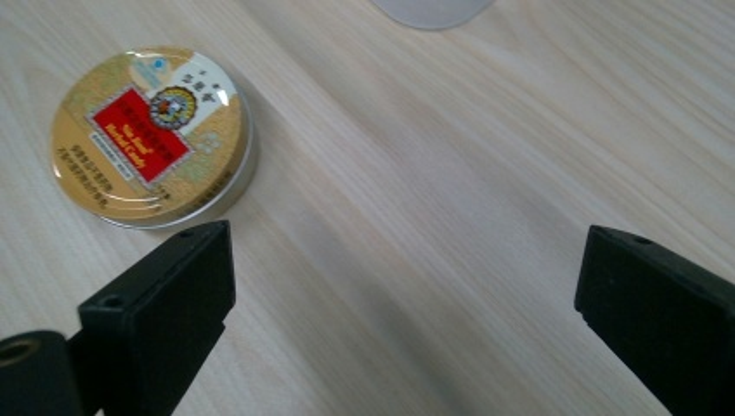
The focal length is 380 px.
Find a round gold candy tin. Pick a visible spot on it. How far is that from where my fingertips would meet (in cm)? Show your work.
Where the fingertips would meet: pixel (396, 229), depth ≈ 11.2 cm
Round gold candy tin: pixel (155, 139), depth ≈ 13.4 cm
Ahead = object depth - fingertip depth = 13.4 - 11.2 = 2.2 cm
Right of the fingertips ≈ -8.4 cm
Down from the fingertips ≈ -3.1 cm
Total distance = sqrt(ahead^2 + right^2 + down^2) = sqrt(2.2^2 + (-8.4)^2 + (-3.1)^2) = 9.2 cm
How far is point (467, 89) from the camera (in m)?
0.164
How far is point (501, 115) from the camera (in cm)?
16.1
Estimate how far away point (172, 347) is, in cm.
6.5
